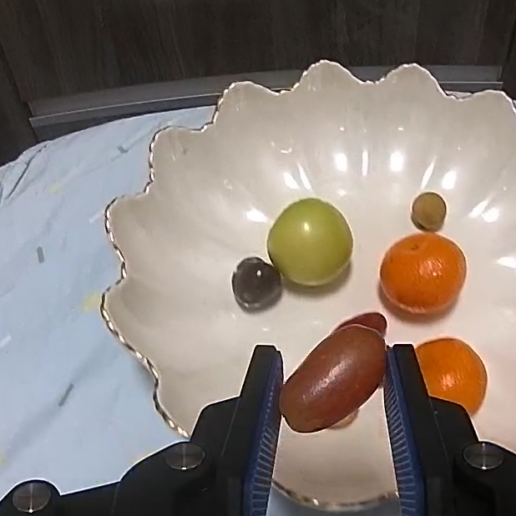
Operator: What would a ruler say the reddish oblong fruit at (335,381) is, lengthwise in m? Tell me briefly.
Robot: Roughly 0.031m.
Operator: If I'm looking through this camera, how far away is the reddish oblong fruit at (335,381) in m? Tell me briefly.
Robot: About 0.112m from the camera.
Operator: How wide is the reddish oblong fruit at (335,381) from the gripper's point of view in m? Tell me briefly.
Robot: 0.017m wide.
